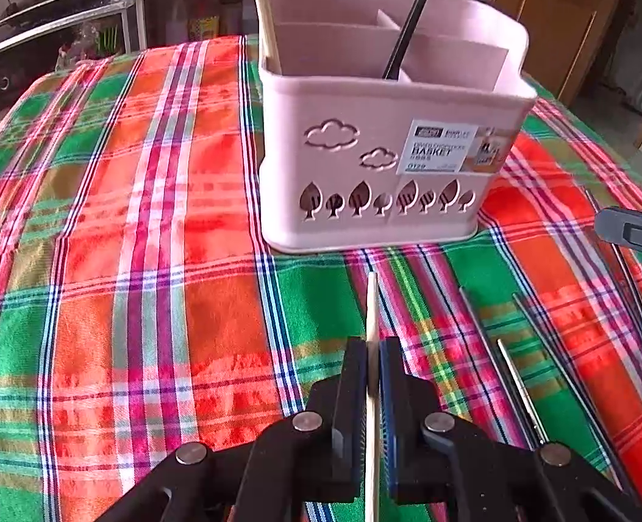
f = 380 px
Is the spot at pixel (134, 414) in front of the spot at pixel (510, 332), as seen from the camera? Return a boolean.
true
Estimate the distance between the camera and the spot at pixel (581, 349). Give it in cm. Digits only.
18.9
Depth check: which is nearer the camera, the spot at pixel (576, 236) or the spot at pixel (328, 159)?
spot at pixel (328, 159)
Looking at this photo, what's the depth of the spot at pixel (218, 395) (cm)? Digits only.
16.7
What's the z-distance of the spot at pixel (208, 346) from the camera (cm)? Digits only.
18.2
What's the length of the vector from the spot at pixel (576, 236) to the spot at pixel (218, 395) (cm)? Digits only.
27.9
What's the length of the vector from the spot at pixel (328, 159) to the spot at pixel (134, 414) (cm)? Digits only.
15.8
